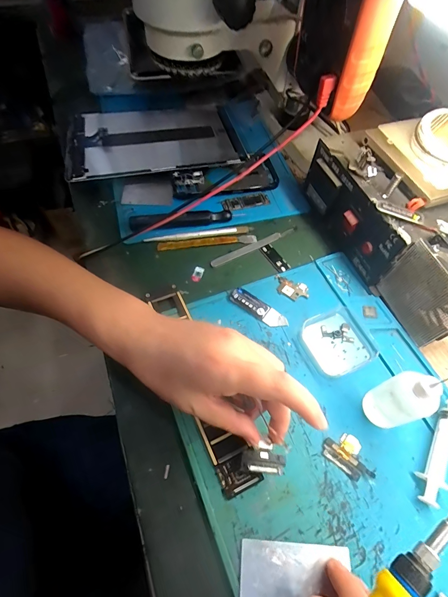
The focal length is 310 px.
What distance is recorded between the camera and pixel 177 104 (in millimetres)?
514

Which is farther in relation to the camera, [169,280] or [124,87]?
[124,87]

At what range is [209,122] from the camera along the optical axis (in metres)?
0.537

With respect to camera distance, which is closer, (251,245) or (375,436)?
(375,436)

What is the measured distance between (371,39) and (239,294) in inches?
9.27

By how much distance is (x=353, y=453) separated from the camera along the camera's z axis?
26.8 centimetres

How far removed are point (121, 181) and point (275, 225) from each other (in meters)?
0.211

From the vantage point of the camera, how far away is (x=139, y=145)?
454 mm

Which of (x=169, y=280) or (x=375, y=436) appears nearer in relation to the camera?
(x=375, y=436)

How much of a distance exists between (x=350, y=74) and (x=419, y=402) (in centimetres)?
26.3

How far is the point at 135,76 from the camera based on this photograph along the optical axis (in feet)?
1.545

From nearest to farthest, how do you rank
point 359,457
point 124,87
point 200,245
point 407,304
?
point 359,457, point 407,304, point 200,245, point 124,87

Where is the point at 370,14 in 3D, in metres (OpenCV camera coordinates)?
(0.102, -0.198, 0.218)

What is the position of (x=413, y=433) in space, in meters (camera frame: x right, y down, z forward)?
(0.170, 0.122, 0.281)

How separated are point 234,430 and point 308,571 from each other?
111mm

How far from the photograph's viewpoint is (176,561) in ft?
0.765

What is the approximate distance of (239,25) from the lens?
27.2 centimetres

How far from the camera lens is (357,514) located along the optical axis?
0.813 feet

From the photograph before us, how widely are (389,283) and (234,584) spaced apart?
0.959ft

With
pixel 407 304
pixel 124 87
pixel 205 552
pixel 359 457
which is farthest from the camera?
pixel 124 87

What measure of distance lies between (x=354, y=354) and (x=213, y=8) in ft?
1.164

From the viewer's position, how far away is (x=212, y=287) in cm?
35.3

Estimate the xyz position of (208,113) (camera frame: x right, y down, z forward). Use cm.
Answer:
(-2.7, -31.4, 53.0)
